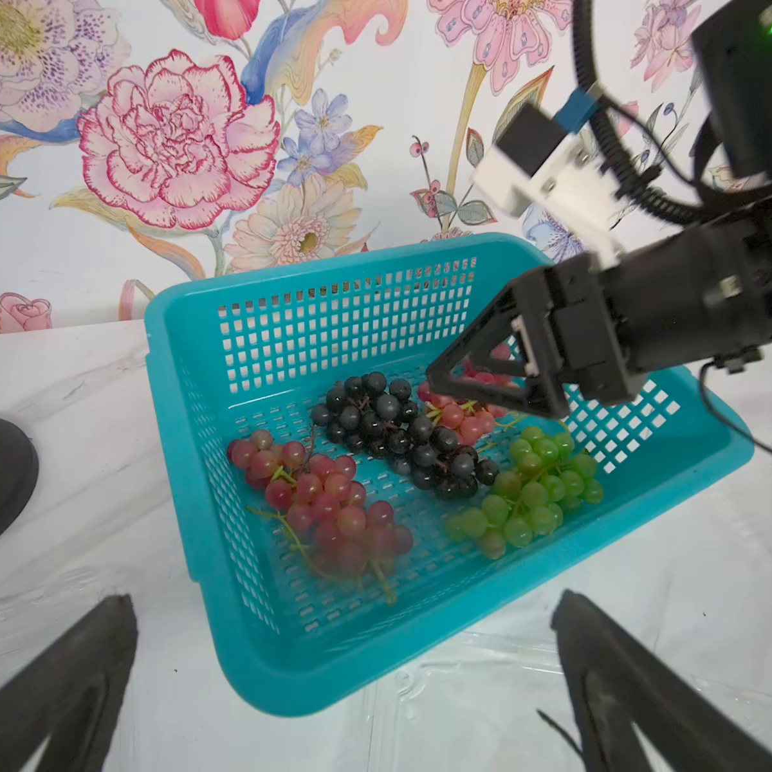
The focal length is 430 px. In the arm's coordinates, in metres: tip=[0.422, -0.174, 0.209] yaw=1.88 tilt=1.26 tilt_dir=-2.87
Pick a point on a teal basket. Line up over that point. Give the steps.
Teal basket: at (256, 339)
Going straight down, the gripper lands at: (317, 711)
Offset right in the image ≈ -0.058 m
Offset up in the image ≈ 0.233 m
Image right, in the arm's axes = (cos(yaw), sin(yaw)) = (cos(1.88), sin(1.88)) = (-0.304, 0.953)
Image up, in the arm's axes = (-sin(yaw), cos(yaw)) = (-0.953, -0.304)
Move = offset right * image right + offset up * image up = -0.058 * (-0.304, 0.953) + 0.233 * (-0.953, -0.304) = (-0.204, -0.126) m
Goal = tip + move = (0.422, -0.174) + (-0.204, -0.126) = (0.218, -0.300) m
Length of the move = sqrt((-0.204)^2 + (-0.126)^2) = 0.240 m
Lined up to begin with (within 0.02 m)? 0.240 >= 0.02, so no
